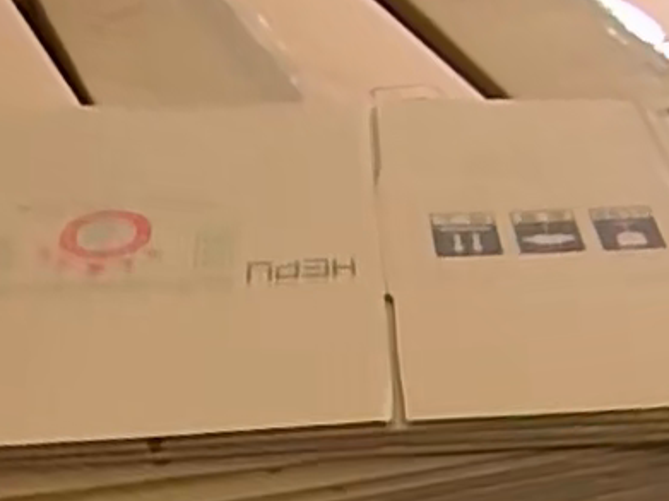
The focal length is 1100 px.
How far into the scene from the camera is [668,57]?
0.929m

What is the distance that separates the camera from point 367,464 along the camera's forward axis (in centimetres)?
47.1

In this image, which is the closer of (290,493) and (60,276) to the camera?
(290,493)

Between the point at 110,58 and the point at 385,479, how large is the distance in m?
0.665

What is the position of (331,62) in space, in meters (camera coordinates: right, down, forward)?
(-0.002, -0.173, 1.027)

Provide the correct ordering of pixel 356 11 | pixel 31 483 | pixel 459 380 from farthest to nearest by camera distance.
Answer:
pixel 356 11, pixel 459 380, pixel 31 483

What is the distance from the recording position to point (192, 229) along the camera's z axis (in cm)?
60.2

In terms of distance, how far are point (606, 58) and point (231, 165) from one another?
0.489m

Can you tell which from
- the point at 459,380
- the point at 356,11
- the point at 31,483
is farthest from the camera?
the point at 356,11

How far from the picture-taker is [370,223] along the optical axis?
1.882 ft

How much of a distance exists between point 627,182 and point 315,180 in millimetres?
169

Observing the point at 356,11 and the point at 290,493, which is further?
the point at 356,11

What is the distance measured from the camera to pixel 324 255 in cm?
55.8

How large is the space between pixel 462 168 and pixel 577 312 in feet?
0.448

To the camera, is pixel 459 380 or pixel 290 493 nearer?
pixel 290 493

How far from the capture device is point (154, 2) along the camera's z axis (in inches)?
41.74

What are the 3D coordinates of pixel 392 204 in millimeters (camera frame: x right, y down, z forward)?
(31, -25, 591)

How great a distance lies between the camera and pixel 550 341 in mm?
537

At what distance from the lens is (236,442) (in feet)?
1.527

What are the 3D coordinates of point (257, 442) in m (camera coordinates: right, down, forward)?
(-0.031, 0.079, 0.465)

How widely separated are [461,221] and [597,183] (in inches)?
3.18

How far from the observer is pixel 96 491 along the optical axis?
46.6 centimetres

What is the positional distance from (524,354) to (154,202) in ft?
0.744
